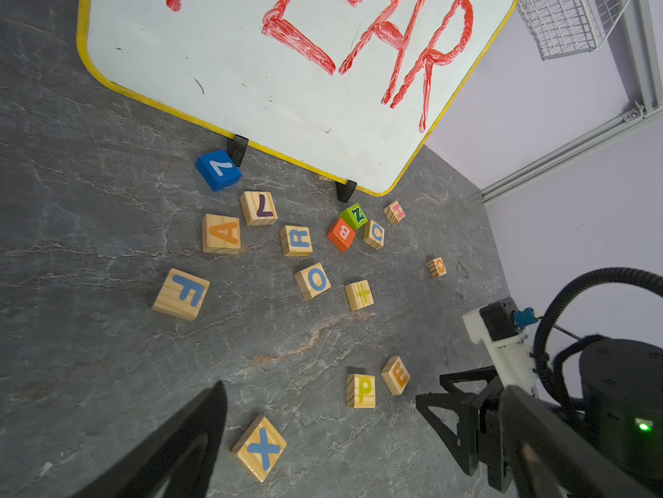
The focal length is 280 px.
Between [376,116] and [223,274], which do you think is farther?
[376,116]

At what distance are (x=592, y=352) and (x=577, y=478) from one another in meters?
0.185

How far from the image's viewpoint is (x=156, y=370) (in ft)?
0.716

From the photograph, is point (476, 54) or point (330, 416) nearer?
point (330, 416)

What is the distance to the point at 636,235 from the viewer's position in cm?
58.2

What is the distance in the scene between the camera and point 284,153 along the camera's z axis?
1.098ft

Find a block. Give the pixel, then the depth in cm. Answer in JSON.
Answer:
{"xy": [221, 232], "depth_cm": 26.8}

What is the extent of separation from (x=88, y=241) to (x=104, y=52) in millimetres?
140

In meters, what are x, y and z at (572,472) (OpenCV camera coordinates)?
(0.054, 0.046, 0.058)

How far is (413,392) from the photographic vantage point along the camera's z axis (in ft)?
1.213

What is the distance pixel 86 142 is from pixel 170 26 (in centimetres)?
11.0

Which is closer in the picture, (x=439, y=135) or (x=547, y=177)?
(x=439, y=135)

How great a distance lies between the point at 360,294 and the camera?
34.9 centimetres

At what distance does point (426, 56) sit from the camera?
0.313 metres

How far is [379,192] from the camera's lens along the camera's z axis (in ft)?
1.388

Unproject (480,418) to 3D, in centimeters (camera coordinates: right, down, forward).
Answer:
(13.3, 14.1, 24.0)

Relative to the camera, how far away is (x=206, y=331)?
247 mm

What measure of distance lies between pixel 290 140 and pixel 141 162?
0.145m
